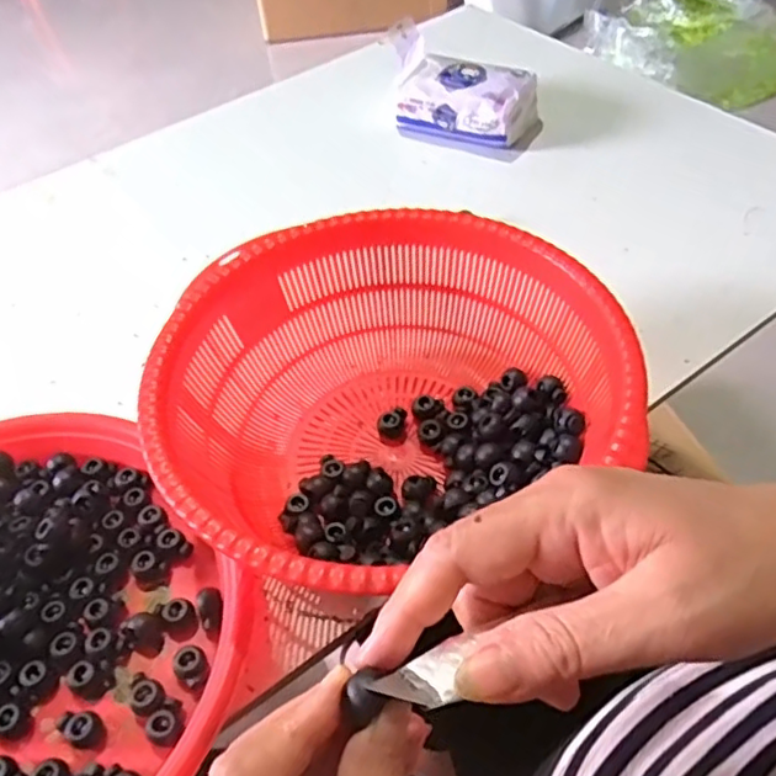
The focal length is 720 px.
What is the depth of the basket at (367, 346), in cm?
37.9
